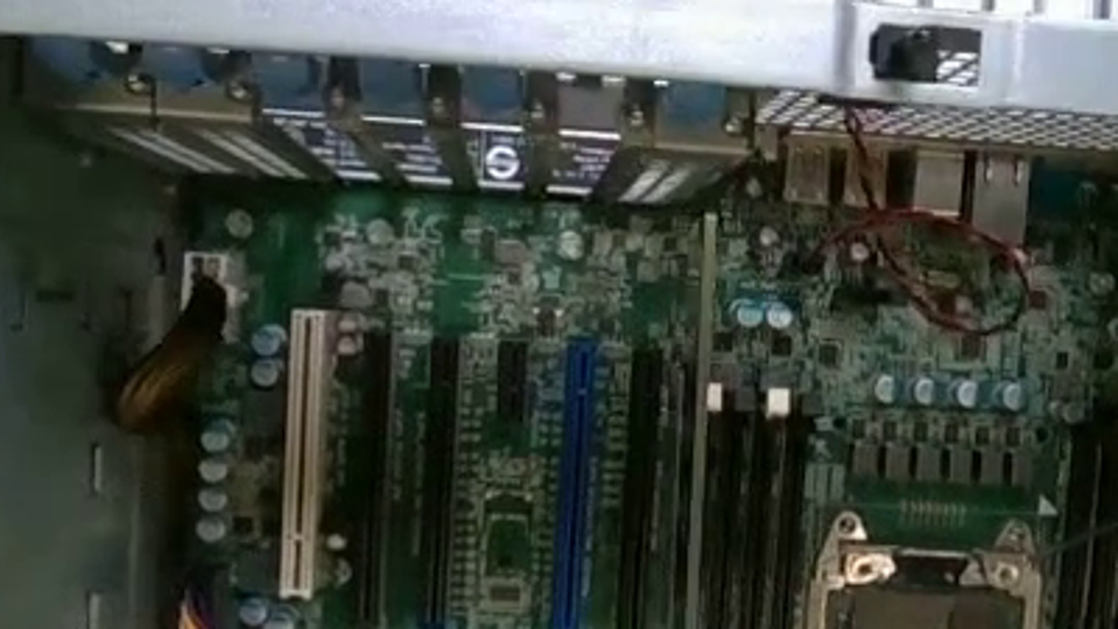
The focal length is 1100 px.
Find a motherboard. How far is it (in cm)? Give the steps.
Pixel: (535, 457)
Edges: (191, 520), (1065, 478)
Apparent size = sqrt((1065 - 191)^2 + (520 - 478)^2) = 875 px
Physical size: about 27.8 cm
Distance from the camera = focal length * physical size / apparent size = 1100 * 27.8 / 875 = 34.9 cm
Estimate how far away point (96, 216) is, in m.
0.27
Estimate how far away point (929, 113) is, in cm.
21.6
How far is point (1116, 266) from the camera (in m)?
0.35
